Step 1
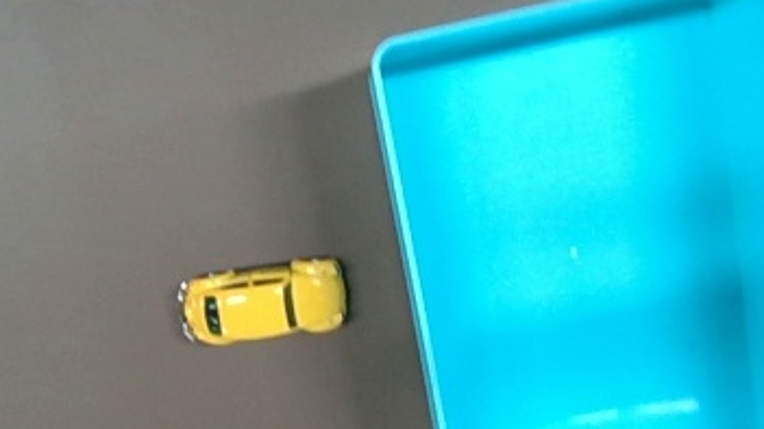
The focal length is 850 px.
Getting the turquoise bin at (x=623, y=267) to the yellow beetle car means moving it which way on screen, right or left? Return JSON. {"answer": "left"}
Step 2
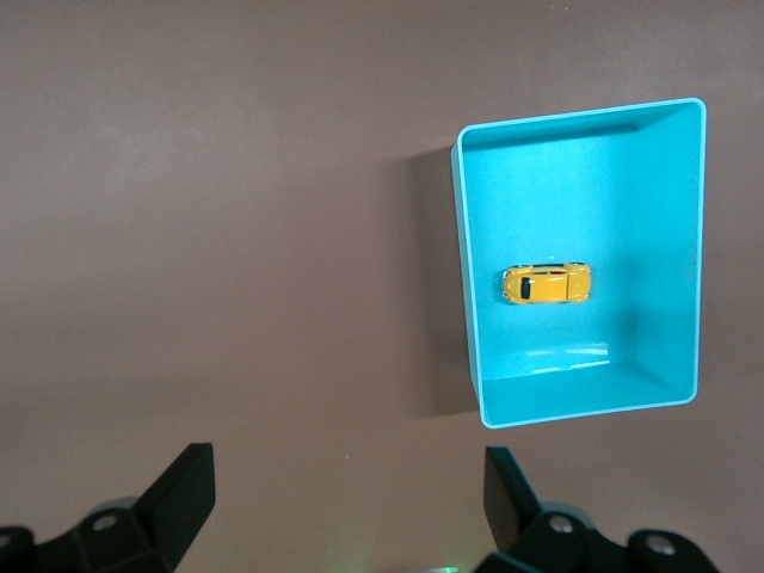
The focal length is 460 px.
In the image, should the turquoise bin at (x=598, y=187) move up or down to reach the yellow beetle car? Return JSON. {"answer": "down"}
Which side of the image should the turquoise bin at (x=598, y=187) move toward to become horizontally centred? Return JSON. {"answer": "left"}
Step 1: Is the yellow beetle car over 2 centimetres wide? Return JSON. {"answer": true}
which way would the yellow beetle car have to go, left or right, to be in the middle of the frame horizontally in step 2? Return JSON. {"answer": "left"}
